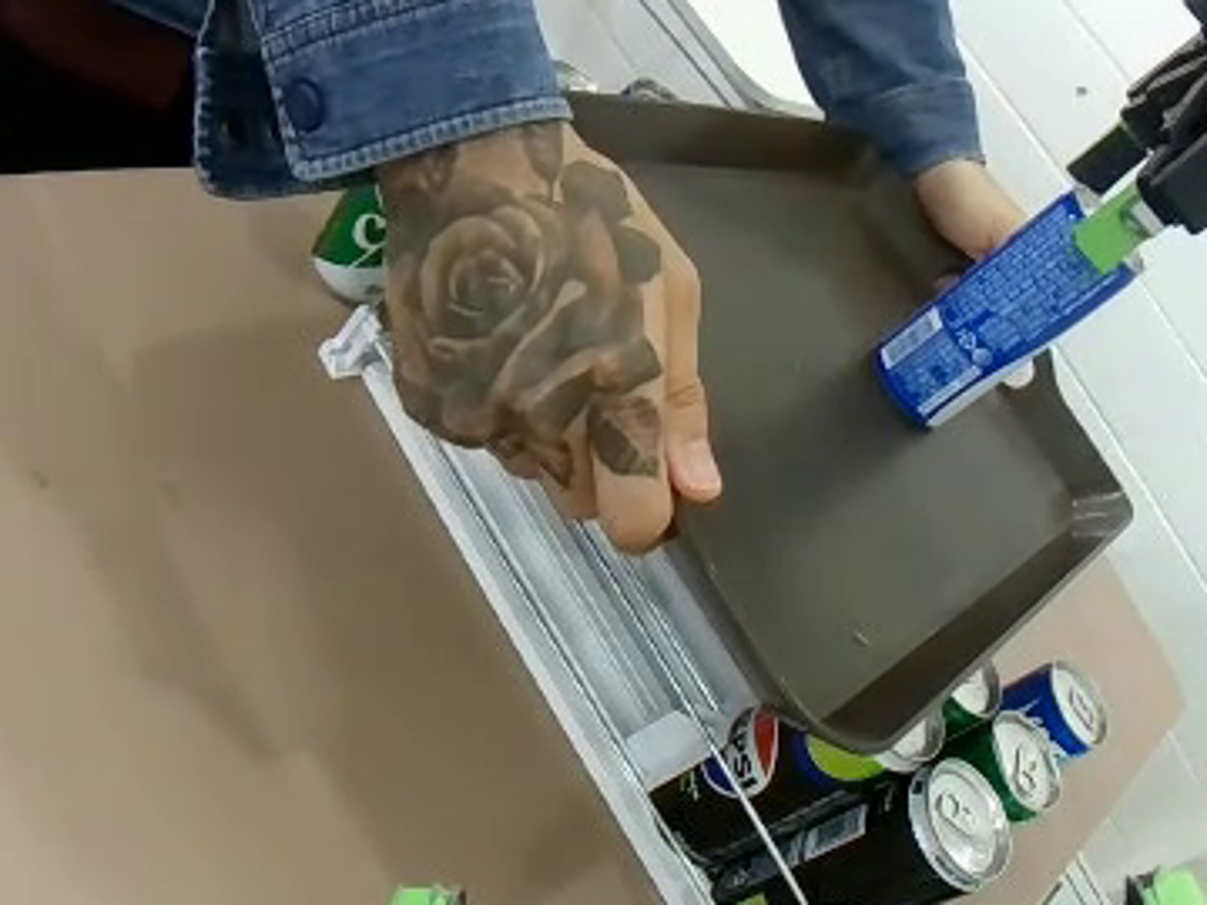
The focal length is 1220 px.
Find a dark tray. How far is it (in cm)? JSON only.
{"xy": [873, 551], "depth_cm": 52.2}
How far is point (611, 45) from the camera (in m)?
1.37
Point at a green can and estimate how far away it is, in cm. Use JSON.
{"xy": [1007, 749], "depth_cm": 52.7}
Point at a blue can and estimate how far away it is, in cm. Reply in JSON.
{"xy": [1037, 283], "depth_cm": 53.5}
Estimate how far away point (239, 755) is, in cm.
45.7
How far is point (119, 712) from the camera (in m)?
0.43
